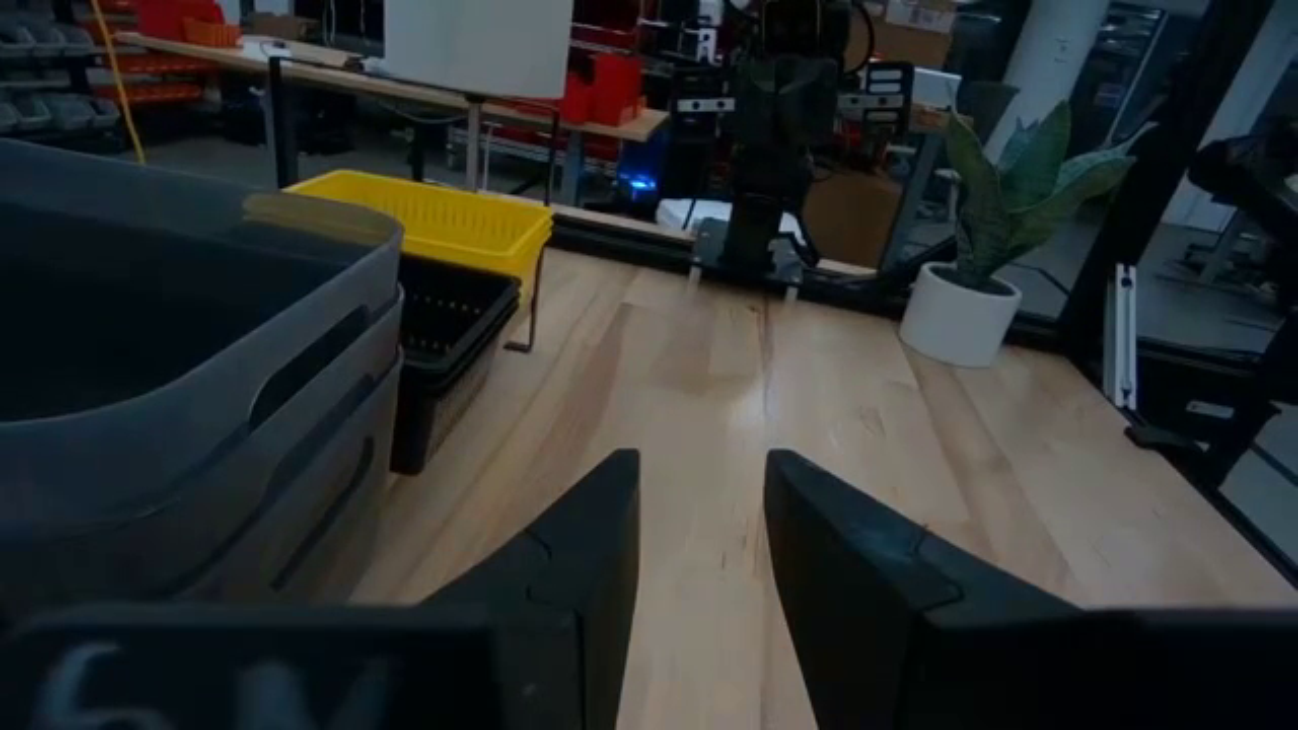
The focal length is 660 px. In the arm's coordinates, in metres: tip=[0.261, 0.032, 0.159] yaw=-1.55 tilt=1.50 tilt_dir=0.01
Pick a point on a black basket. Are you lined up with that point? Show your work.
Black basket: pixel (461, 301)
Going straight down, the gripper lands: below the picture
Gap right in the picture: about -0.108 m
Gap up in the picture: about 0.248 m
Picture right, in the arm's axes = (cos(yaw), sin(yaw)) = (cos(-1.55), sin(-1.55)) = (0.021, -1.000)
Picture up, in the arm's axes = (-sin(yaw), cos(yaw)) = (1.000, 0.021)
Move = gap right * picture right + gap up * picture up = -0.108 * (0.021, -1.000) + 0.248 * (1.000, 0.021) = (0.246, 0.113) m
New position = tip + move = (0.261, 0.032) + (0.246, 0.113) = (0.507, 0.145) m
Length of the move = sqrt(0.246^2 + 0.113^2) = 0.271 m
Lined up (within 0.02 m)? 0.271 >= 0.02, so no
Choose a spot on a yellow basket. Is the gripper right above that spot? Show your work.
Yellow basket: pixel (479, 232)
Going straight down, the gripper lands: below the picture
Gap right in the picture: about -0.128 m
Gap up in the picture: about 0.368 m
Picture right, in the arm's axes = (cos(yaw), sin(yaw)) = (cos(-1.55), sin(-1.55)) = (0.021, -1.000)
Picture up, in the arm's axes = (-sin(yaw), cos(yaw)) = (1.000, 0.021)
Move = gap right * picture right + gap up * picture up = -0.128 * (0.021, -1.000) + 0.368 * (1.000, 0.021) = (0.365, 0.136) m
New position = tip + move = (0.261, 0.032) + (0.365, 0.136) = (0.626, 0.168) m
Length of the move = sqrt(0.365^2 + 0.136^2) = 0.390 m
Lined up (within 0.02 m)? 0.390 >= 0.02, so no
